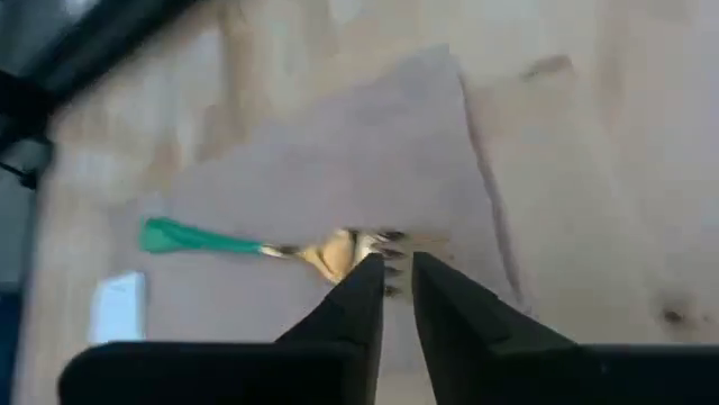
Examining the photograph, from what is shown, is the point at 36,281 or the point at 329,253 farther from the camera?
the point at 36,281

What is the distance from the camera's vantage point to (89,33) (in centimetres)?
32.3

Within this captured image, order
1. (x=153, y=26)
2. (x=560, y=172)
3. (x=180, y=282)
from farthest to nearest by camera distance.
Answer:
(x=153, y=26)
(x=180, y=282)
(x=560, y=172)

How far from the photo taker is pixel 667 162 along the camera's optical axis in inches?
4.48

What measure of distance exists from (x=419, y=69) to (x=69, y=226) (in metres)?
0.313

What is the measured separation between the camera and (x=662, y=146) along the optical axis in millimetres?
115

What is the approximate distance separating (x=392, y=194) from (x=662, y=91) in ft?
0.320

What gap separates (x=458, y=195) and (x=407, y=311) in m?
0.048

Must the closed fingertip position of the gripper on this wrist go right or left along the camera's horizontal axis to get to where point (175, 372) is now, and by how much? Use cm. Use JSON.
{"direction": "left", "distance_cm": 2.8}

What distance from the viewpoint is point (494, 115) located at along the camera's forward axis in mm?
144

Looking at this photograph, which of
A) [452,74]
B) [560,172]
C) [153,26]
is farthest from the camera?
[153,26]

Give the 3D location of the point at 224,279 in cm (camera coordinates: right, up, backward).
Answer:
(-7.2, -3.9, -18.9)

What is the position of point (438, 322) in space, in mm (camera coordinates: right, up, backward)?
(17, -26, -79)

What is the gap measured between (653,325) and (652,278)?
0.045 ft

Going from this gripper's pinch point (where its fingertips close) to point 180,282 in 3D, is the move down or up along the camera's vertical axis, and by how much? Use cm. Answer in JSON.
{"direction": "down", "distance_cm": 2.6}

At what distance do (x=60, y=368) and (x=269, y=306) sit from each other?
204 mm

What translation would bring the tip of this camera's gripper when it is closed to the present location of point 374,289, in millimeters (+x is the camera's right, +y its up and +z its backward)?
(-8, 0, 31)

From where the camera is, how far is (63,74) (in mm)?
341

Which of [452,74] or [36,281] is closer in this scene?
[452,74]

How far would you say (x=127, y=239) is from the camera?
0.249 m

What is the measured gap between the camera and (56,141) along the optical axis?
1.154ft

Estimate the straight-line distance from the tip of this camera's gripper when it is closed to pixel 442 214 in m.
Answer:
0.039

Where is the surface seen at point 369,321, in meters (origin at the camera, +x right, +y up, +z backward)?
(0.001, -0.021, -0.064)

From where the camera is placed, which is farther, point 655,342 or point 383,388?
point 383,388

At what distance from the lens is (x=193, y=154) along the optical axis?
0.236 meters

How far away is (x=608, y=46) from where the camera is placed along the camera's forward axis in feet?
0.426

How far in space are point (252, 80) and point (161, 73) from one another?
10.9 cm
